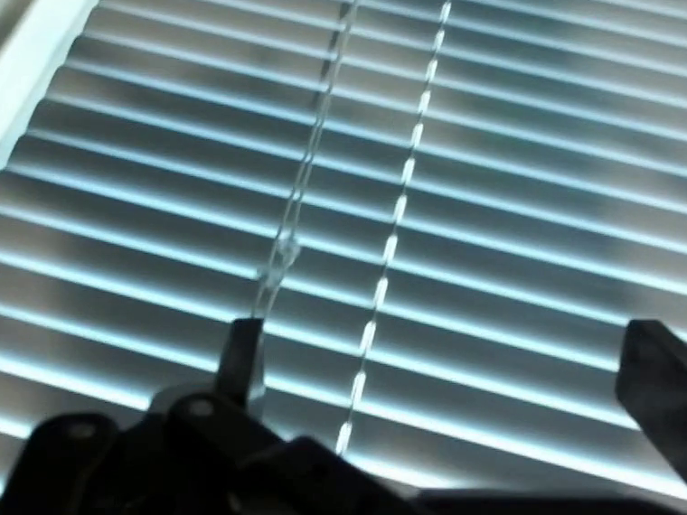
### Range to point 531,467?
It's roughly 27.4 centimeters from the lens.

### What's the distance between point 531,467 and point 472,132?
Just about 17.0 centimeters.

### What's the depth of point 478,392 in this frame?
Approximately 28.7 centimeters.

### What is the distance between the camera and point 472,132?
It's about 35.0 centimeters away.

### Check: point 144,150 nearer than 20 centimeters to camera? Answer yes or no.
No.

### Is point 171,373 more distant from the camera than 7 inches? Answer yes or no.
Yes.

